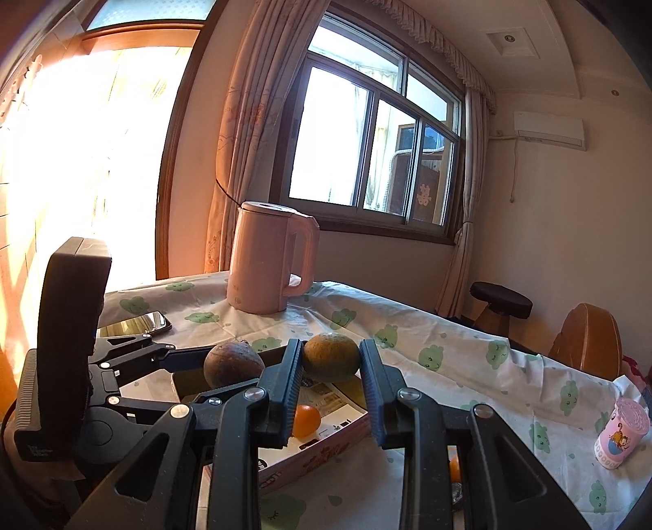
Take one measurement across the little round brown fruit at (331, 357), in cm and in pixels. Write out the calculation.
Real size ≈ 2.3 cm
Endpoints: (331, 332), (331, 382)
Size in the image = 382 - 332 = 50 px
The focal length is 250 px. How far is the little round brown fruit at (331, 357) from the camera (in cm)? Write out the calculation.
Depth = focal length · real size / size in the image = 250 · 2.3 / 50 = 11.5 cm
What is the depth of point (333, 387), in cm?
31.7
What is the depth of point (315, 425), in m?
0.229
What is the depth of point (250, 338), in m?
0.401
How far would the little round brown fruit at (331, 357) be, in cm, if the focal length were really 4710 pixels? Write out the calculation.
Depth = focal length · real size / size in the image = 4710 · 2.3 / 50 = 216.7 cm
